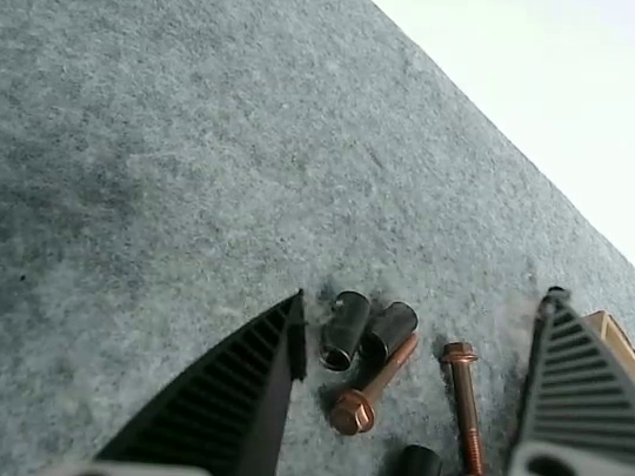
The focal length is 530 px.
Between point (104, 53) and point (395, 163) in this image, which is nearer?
point (104, 53)

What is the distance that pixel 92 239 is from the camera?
186mm

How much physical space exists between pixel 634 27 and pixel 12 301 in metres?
0.45

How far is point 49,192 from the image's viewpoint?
18.3cm

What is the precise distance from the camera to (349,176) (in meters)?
0.30

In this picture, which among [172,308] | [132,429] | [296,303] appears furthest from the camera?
[172,308]

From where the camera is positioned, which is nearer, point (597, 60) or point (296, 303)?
point (296, 303)

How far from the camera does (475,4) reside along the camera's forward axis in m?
0.41

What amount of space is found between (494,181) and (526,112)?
0.286 feet

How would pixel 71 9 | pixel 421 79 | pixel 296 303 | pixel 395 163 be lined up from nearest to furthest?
pixel 296 303 → pixel 71 9 → pixel 395 163 → pixel 421 79

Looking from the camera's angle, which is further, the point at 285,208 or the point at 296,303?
the point at 285,208

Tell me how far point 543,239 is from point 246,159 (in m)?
0.30

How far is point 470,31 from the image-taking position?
42.3 centimetres

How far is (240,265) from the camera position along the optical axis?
8.79 inches

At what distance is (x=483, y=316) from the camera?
33.4 cm

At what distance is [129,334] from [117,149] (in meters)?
0.07

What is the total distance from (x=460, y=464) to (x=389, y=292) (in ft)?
0.30

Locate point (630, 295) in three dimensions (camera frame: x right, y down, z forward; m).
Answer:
(0.326, 0.060, 0.543)

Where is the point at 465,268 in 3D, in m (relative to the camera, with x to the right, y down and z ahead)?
(0.096, 0.020, 0.344)

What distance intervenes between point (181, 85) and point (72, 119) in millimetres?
58

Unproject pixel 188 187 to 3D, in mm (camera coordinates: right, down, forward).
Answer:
(-53, -21, 222)

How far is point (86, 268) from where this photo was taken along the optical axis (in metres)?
0.18

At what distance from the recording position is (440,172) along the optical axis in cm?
37.6
